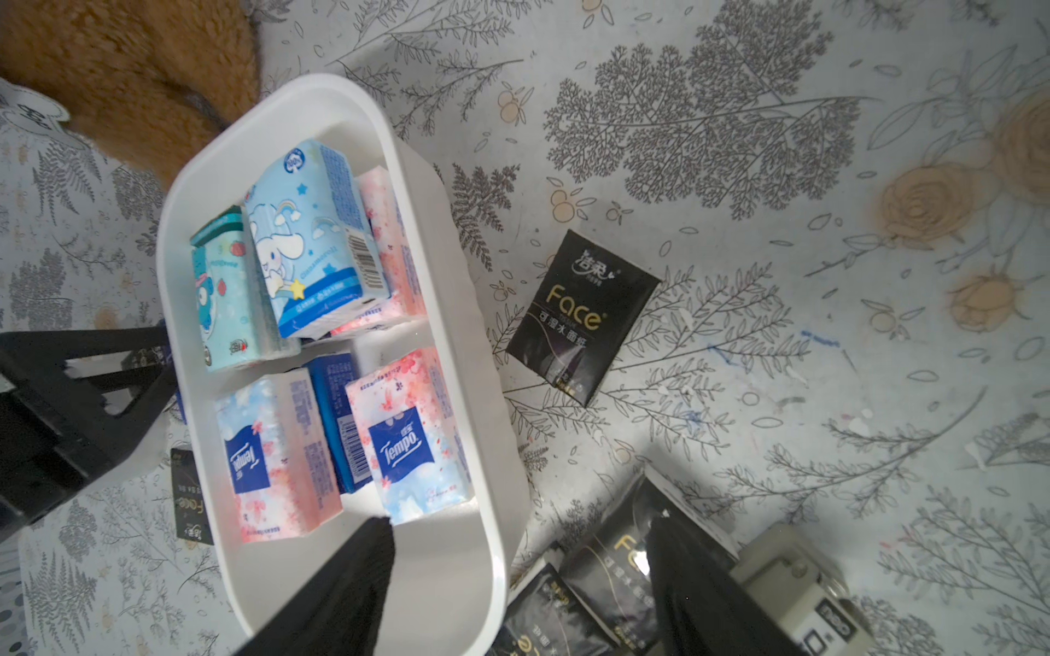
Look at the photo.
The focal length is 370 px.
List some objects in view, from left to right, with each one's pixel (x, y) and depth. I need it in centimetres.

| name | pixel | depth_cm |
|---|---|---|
| brown plush toy | [124, 72] | 20.9 |
| blue cartoon tissue pack | [238, 327] | 18.1 |
| pink floral tissue pack | [279, 463] | 17.6 |
| blue cartoon tissue pack | [317, 251] | 16.1 |
| blue cartoon tissue pack | [330, 375] | 20.7 |
| pink floral tissue pack | [402, 412] | 18.2 |
| pink floral tissue pack | [405, 303] | 18.7 |
| black tissue pack | [544, 618] | 17.3 |
| black tissue pack | [589, 298] | 16.2 |
| black tissue pack | [608, 571] | 16.2 |

